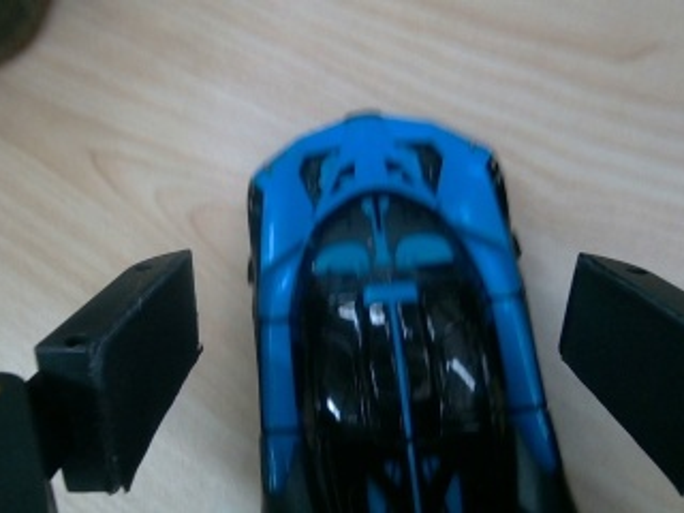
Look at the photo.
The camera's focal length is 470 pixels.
How far does the camera sit from the surface at [394, 375]? Tell me briefly. Answer: The camera sees the surface at [394, 375] at a depth of 81 mm.
distance from the surface at [402, 417] to the surface at [496, 313]? Tell me briefly. Answer: The surface at [496, 313] lies at a distance from the surface at [402, 417] of about 40 mm.
Depth check: is the surface at [313, 110] in front of the surface at [496, 313] from the camera's point of view? Answer: no
distance from camera to the surface at [402, 417]? Tell me briefly. Answer: In this image, the depth of the surface at [402, 417] is roughly 79 mm.
From the camera, how far is the surface at [114, 345]? Tell me briefly. Answer: Measured from the camera, the surface at [114, 345] is 66 mm away.
please estimate depth for the surface at [210, 424]
Tell me briefly. Answer: In camera coordinates, the surface at [210, 424] has a depth of 125 mm.
